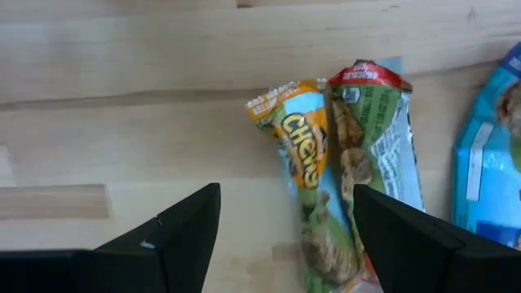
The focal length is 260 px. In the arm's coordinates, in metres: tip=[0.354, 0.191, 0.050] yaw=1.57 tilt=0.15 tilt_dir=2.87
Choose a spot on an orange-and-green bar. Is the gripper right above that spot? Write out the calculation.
Orange-and-green bar: at (305, 163)
Where the gripper would land: (277, 168)
Gap right in the picture ≈ 0.010 m
Gap up in the picture ≈ 0.010 m
Picture right, in the arm's axes = (cos(yaw), sin(yaw)) = (cos(1.57), sin(1.57)) = (0.001, 1.000)
Picture up, in the arm's axes = (-sin(yaw), cos(yaw)) = (-1.000, 0.001)
Move = gap right × picture right + gap up × picture up = 0.010 × (0.001, 1.000) + 0.010 × (-1.000, 0.001) = (-0.010, 0.010) m
Target = tip + move = (0.354, 0.191) + (-0.010, 0.010) = (0.344, 0.201) m
Distance to move = √((-0.010)² + 0.010²) = 0.014 m
Lined up (within 0.02 m)? 0.014 < 0.02, so yes
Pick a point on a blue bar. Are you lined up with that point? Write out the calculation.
Blue bar: at (492, 163)
Where the gripper would land: (277, 168)
Gap right in the picture ≈ 0.105 m
Gap up in the picture ≈ 0.007 m
Picture right, in the arm's axes = (cos(yaw), sin(yaw)) = (cos(1.57), sin(1.57)) = (0.001, 1.000)
Picture up, in the arm's axes = (-sin(yaw), cos(yaw)) = (-1.000, 0.001)
Move = gap right × picture right + gap up × picture up = 0.105 × (0.001, 1.000) + 0.007 × (-1.000, 0.001) = (-0.007, 0.105) m
Target = tip + move = (0.354, 0.191) + (-0.007, 0.105) = (0.347, 0.296) m
Distance to move = √((-0.007)² + 0.105²) = 0.105 m
Lined up (within 0.02 m)? 0.105 ≥ 0.02, so no
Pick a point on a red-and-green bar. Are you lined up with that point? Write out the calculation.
Red-and-green bar: at (376, 134)
Where the gripper would land: (277, 168)
Gap right in the picture ≈ 0.043 m
Gap up in the picture ≈ 0.022 m
Picture right, in the arm's axes = (cos(yaw), sin(yaw)) = (cos(1.57), sin(1.57)) = (0.001, 1.000)
Picture up, in the arm's axes = (-sin(yaw), cos(yaw)) = (-1.000, 0.001)
Move = gap right × picture right + gap up × picture up = 0.043 × (0.001, 1.000) + 0.022 × (-1.000, 0.001) = (-0.022, 0.043) m
Target = tip + move = (0.354, 0.191) + (-0.022, 0.043) = (0.332, 0.234) m
Distance to move = √((-0.022)² + 0.043²) = 0.048 m
Lined up (within 0.02 m)? 0.048 ≥ 0.02, so no
